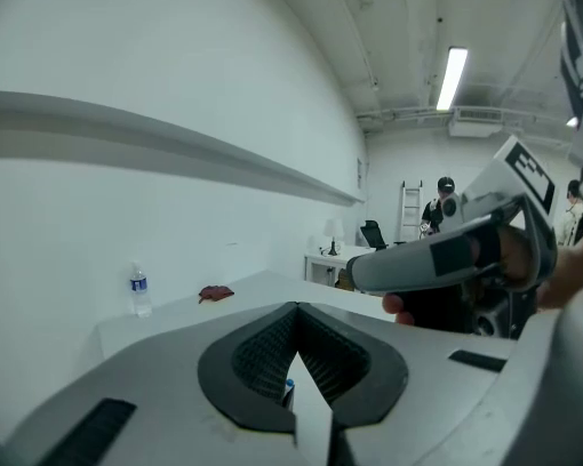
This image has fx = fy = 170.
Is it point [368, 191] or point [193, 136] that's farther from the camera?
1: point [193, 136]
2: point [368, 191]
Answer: 2
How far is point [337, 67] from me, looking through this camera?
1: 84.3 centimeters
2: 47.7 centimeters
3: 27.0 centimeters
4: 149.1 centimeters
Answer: 4
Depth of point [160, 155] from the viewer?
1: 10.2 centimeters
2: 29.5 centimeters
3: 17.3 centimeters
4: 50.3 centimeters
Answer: 4
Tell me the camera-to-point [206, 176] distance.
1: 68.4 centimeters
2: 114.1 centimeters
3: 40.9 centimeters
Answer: 1
